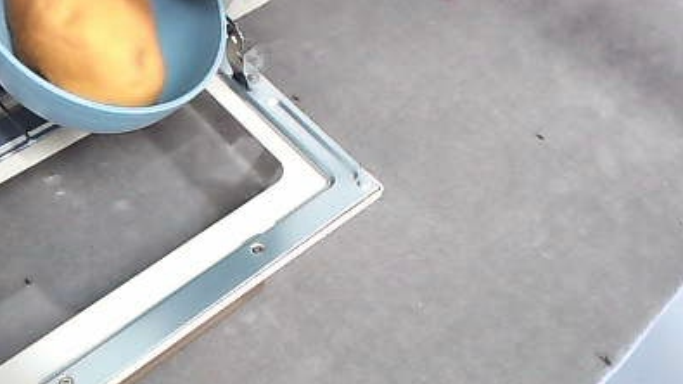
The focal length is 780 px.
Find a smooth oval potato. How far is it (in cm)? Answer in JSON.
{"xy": [82, 19], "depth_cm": 37.1}
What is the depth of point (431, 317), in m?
0.46
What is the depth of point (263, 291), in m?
0.45
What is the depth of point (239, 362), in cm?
43.0
